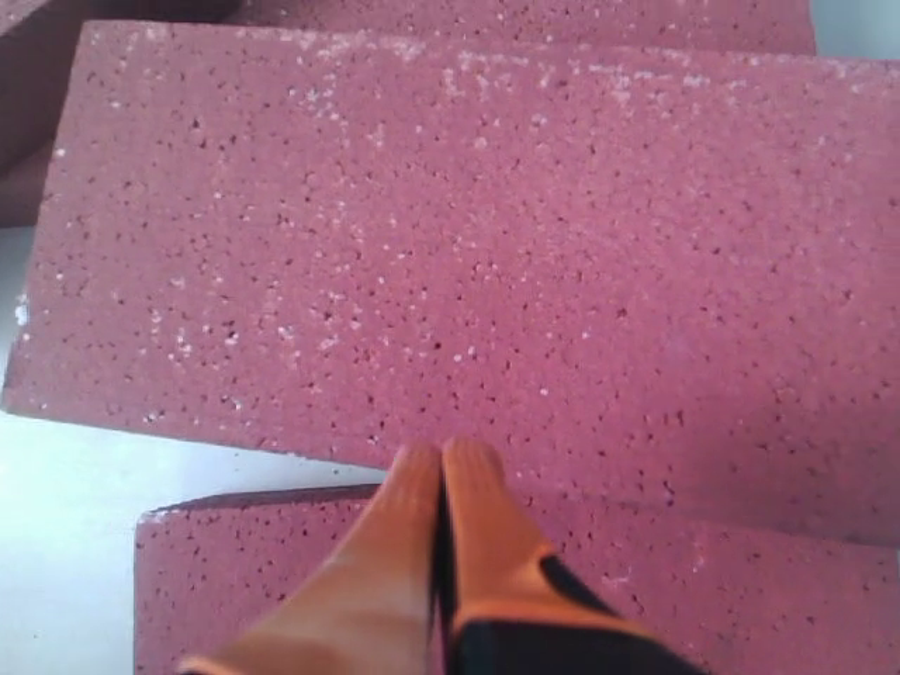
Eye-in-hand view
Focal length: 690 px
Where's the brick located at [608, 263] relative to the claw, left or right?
right
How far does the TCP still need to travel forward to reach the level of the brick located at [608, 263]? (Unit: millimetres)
about 67 mm
